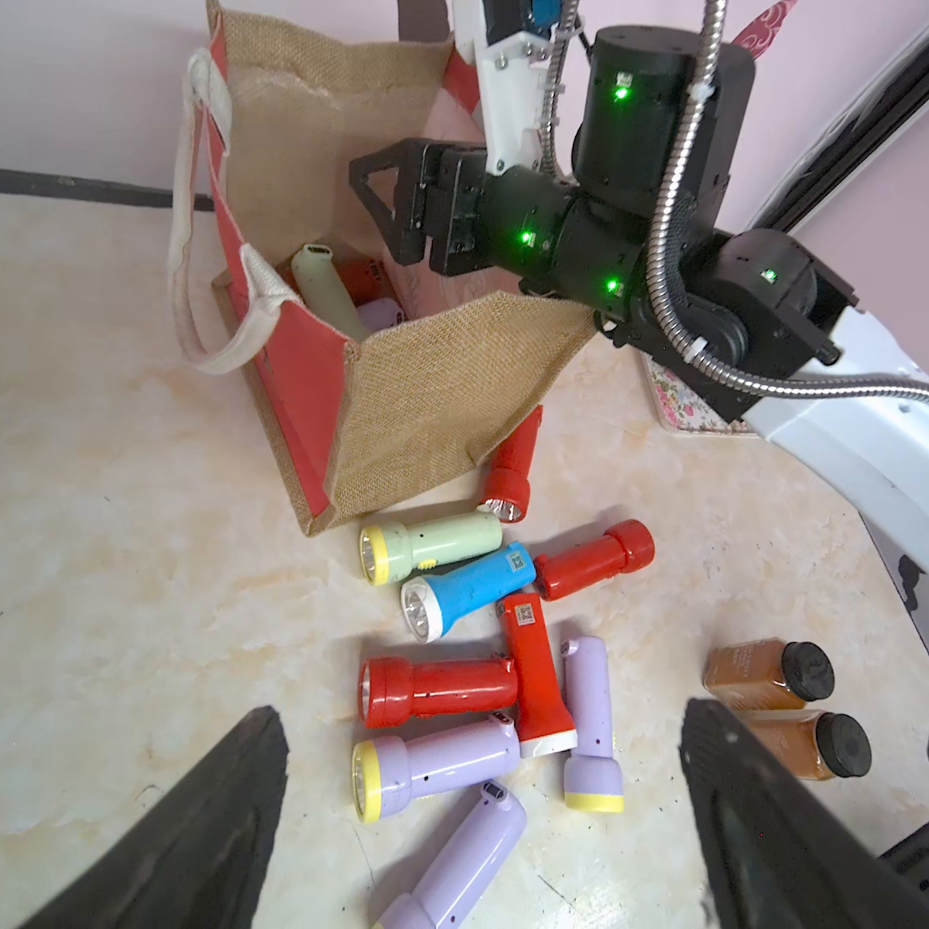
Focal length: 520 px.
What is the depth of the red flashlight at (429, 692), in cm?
40.4
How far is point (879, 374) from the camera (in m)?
0.243
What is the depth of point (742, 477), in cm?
65.0
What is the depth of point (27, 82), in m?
0.431
